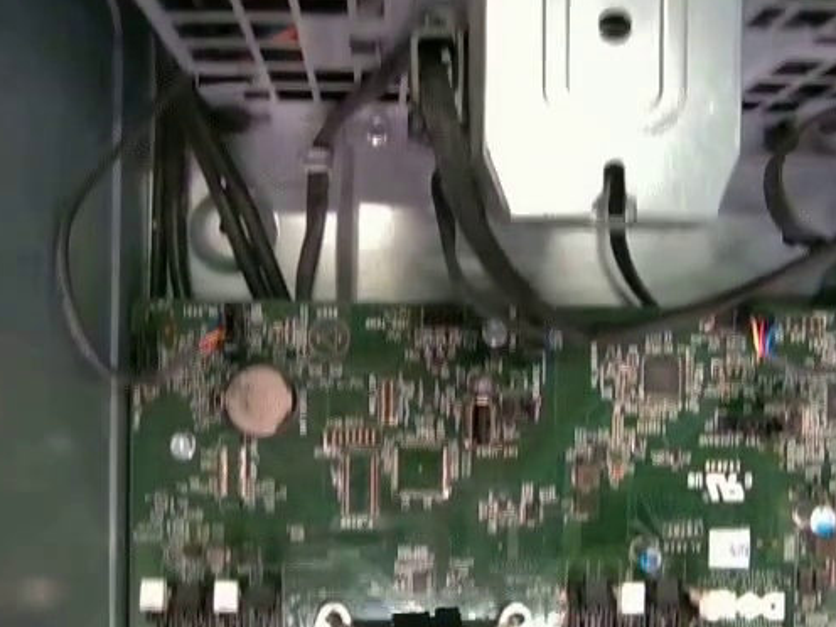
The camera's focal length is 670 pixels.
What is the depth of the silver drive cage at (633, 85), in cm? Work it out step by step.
Physical size ≈ 4.7 cm
Opposite edges: (486, 84), (739, 87)
Apparent size = √((739 - 486)² + (87 - 84)²) = 253 px
Distance = focal length · physical size / apparent size = 670 · 4.7 / 253 = 12.4 cm
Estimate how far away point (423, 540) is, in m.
0.204
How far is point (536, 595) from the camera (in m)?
0.205
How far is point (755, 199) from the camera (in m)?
0.219
